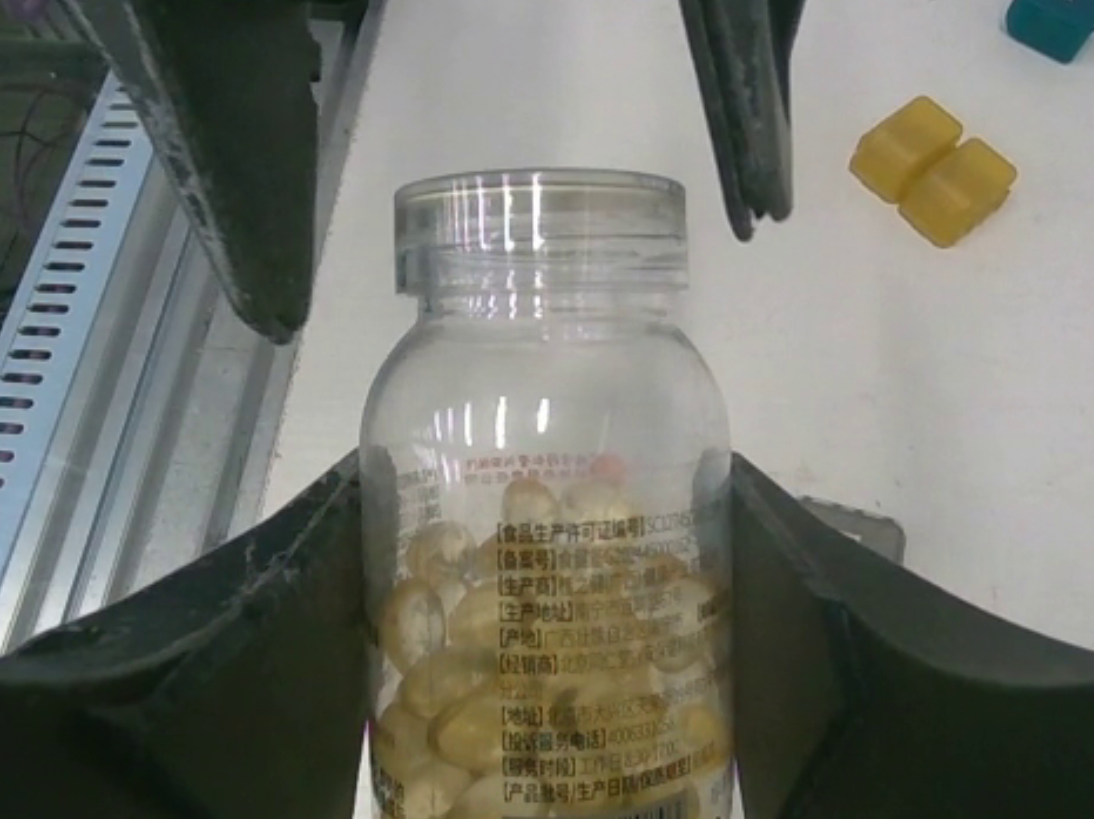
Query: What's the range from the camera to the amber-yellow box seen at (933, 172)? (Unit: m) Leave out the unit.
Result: 0.381
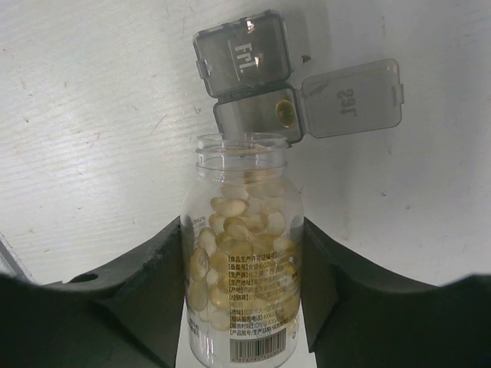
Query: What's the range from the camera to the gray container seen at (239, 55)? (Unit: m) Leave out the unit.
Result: 0.125
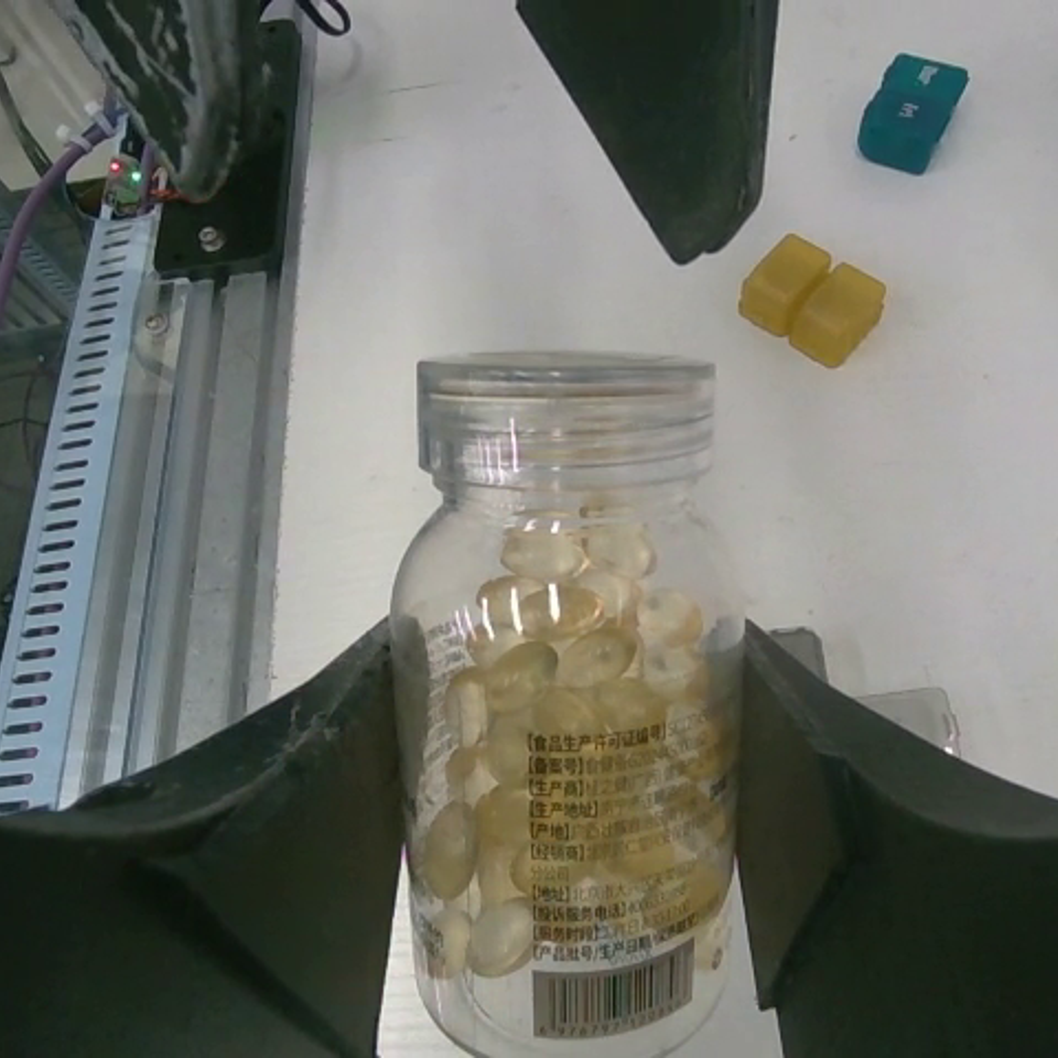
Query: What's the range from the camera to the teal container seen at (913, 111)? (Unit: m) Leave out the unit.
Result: 0.430
